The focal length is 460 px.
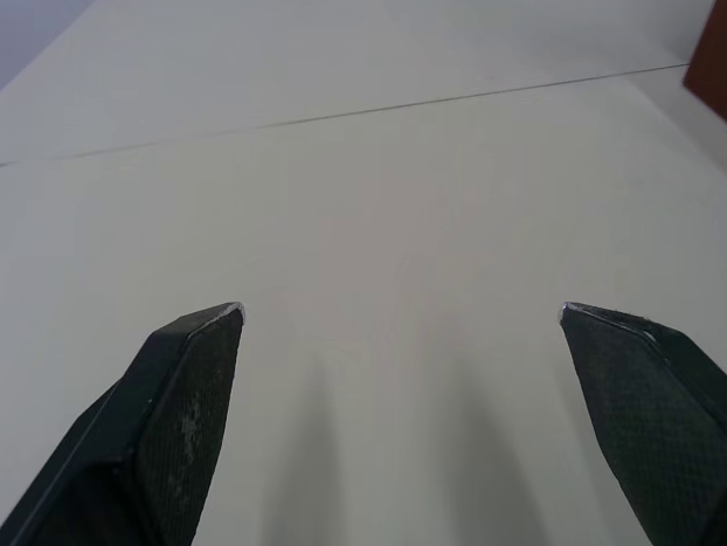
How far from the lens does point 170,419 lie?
0.205 ft

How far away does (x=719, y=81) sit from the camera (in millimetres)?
222

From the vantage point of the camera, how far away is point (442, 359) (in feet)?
0.489

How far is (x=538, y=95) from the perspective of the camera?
0.872 feet

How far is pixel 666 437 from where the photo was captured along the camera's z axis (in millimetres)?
66

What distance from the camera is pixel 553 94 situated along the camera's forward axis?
0.264 m

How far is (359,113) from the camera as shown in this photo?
282 mm

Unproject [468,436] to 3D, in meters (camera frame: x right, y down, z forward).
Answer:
(0.030, 0.047, 0.132)

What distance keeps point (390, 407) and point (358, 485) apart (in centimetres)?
2.5

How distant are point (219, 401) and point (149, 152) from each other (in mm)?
250

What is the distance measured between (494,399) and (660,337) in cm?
7.2

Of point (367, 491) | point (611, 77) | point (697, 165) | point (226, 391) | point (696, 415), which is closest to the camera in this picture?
point (696, 415)

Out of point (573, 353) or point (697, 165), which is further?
point (697, 165)

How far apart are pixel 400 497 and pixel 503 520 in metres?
0.027

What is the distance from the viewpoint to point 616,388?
7.8cm

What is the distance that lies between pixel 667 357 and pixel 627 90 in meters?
0.243

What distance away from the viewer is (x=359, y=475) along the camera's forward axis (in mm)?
130

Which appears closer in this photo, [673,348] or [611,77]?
[673,348]

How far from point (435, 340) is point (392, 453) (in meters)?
0.039

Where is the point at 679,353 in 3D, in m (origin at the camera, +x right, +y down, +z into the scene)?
(0.047, 0.012, 0.068)

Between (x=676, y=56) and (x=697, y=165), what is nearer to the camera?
(x=697, y=165)

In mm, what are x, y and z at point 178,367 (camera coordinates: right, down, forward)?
(-27, 14, 66)

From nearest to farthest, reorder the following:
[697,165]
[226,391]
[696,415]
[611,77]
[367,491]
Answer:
1. [696,415]
2. [226,391]
3. [367,491]
4. [697,165]
5. [611,77]
